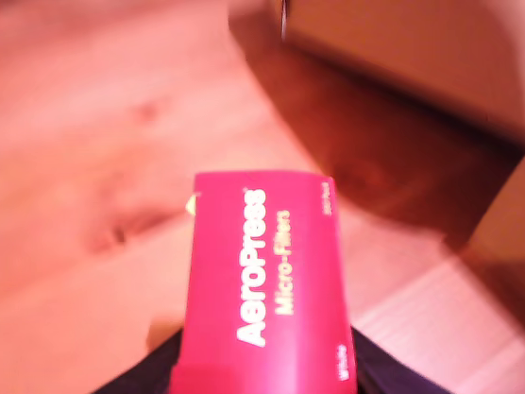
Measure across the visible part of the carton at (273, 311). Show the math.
Real size ≈ 3.2 cm
Edges: (187, 312), (347, 311)
Size in the image = sqrt((347 - 187)^2 + (312 - 311)^2) = 160 px
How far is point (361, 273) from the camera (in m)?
0.218
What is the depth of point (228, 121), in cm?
28.0
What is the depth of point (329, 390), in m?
0.075
